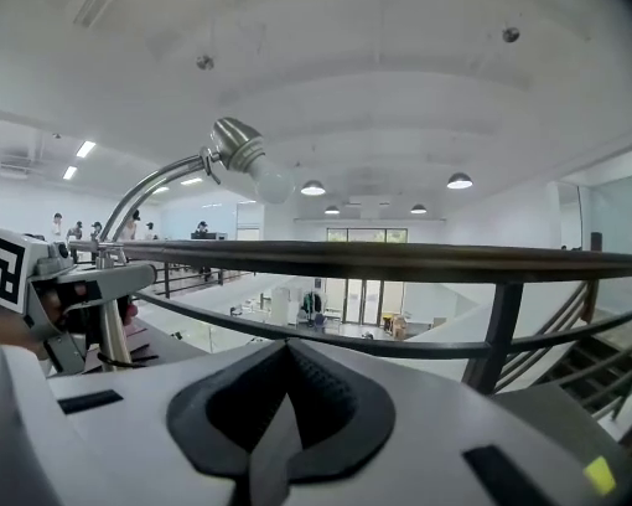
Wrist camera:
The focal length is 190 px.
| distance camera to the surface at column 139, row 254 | 56.1 cm |
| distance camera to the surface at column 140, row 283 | 14.7 cm |
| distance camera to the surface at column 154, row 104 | 169.7 cm |
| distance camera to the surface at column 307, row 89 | 268.9 cm |
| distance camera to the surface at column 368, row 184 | 658.1 cm |
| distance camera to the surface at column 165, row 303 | 58.1 cm |
